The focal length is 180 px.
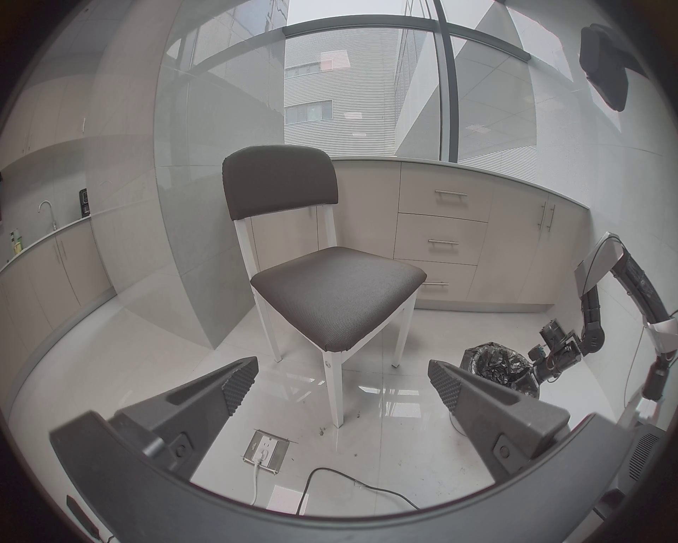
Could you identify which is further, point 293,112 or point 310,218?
point 293,112

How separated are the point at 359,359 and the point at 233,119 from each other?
1.28 m

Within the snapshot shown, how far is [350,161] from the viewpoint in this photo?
2.365 ft

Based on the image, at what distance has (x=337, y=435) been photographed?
1.501 ft

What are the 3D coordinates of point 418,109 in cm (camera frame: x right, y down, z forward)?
(55.8, -111.9, 94.2)

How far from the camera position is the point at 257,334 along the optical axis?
0.86 metres

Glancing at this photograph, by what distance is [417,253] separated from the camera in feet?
2.77

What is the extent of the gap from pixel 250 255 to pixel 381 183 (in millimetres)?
603

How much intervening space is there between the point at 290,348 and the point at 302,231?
1.877 feet

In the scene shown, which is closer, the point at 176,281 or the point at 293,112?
the point at 176,281

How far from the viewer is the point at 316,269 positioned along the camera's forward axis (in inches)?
20.13

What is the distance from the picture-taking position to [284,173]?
1.606ft

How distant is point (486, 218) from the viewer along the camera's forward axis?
27.44 inches

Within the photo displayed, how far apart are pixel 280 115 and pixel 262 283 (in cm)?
131.7

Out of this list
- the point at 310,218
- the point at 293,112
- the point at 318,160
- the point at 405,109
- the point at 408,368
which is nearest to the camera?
the point at 318,160

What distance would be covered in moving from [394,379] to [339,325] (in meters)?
0.52

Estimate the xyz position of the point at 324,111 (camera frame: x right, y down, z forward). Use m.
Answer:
(-0.097, -1.166, 1.069)

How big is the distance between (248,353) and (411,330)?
0.82 m

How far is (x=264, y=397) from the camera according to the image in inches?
22.39

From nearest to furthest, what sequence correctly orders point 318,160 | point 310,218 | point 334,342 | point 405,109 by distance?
point 334,342
point 318,160
point 310,218
point 405,109

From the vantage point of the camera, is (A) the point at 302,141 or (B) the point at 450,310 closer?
(B) the point at 450,310

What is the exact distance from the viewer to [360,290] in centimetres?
40.0

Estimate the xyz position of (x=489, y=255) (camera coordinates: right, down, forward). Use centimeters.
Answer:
(77.4, -8.1, 76.6)
